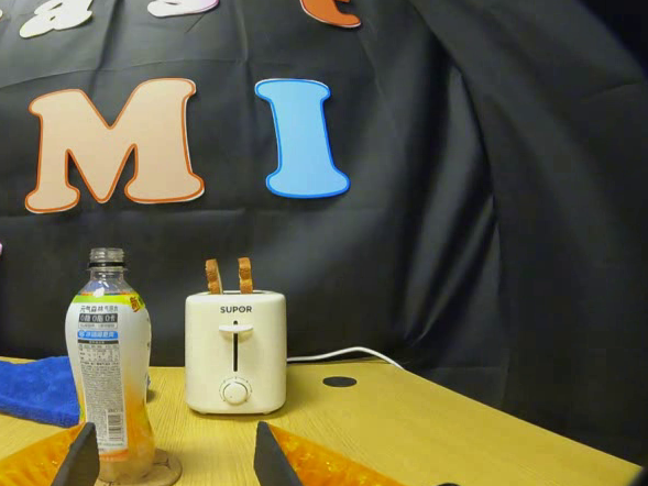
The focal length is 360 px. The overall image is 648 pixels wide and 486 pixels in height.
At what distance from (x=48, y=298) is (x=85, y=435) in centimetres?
63.1

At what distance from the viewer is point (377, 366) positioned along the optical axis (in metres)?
0.656

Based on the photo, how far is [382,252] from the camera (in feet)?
2.314

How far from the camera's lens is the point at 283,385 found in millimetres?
403

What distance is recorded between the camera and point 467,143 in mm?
743

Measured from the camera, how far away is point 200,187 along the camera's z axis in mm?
640

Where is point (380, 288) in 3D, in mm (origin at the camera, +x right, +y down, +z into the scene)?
(116, 99, 701)

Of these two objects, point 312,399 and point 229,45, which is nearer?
point 312,399

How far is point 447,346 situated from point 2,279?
97.4cm

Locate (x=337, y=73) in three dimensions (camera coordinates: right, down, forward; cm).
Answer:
(7.0, -44.8, 75.4)

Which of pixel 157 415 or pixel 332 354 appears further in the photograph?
pixel 332 354

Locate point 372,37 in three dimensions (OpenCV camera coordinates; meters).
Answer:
(0.196, -0.611, 0.802)

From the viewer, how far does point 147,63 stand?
0.648 metres

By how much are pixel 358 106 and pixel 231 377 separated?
67.3 cm

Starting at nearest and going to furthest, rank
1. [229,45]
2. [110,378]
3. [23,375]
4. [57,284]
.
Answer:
[110,378] < [23,375] < [57,284] < [229,45]

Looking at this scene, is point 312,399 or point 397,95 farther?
point 397,95

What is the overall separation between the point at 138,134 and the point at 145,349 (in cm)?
58.5

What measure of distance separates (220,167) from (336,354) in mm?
476

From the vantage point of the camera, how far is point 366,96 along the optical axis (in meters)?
0.757

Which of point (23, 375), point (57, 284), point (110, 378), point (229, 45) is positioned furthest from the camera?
point (229, 45)

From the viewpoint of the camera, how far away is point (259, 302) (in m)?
0.393

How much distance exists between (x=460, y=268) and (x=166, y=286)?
601 millimetres

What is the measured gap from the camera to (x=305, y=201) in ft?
2.259
